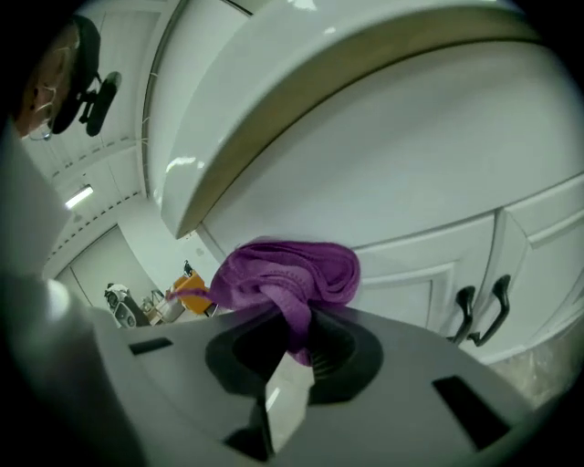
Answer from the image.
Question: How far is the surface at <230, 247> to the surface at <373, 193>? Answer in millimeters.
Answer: 164 millimeters

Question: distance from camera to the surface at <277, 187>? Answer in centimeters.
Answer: 8.8 centimeters

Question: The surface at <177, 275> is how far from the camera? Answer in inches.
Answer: 93.4 inches

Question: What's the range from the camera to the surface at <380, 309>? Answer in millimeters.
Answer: 110 millimeters

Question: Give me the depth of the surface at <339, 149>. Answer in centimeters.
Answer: 6.1 centimeters

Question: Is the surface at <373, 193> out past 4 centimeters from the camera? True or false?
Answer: true

